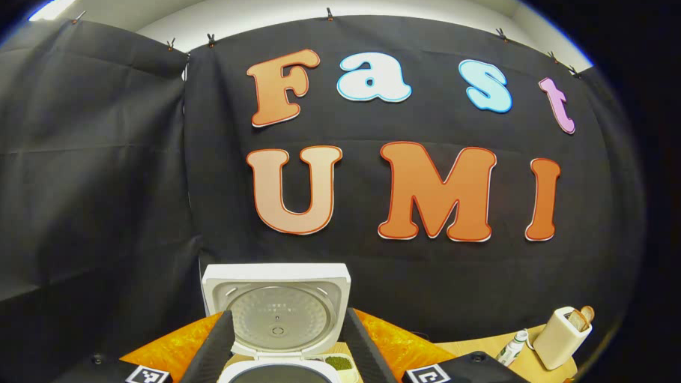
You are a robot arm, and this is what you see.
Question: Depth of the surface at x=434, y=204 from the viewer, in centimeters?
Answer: Looks like 64.7 cm.

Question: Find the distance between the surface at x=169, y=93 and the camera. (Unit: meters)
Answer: It's roughly 0.734 m from the lens.

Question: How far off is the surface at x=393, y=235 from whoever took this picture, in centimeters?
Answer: Roughly 67.1 cm from the viewpoint.

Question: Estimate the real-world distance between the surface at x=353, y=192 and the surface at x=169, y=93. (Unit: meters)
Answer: Around 0.866 m.

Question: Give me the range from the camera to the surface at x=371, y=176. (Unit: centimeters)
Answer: Approximately 68.9 cm.

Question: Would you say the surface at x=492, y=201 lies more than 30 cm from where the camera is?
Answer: yes

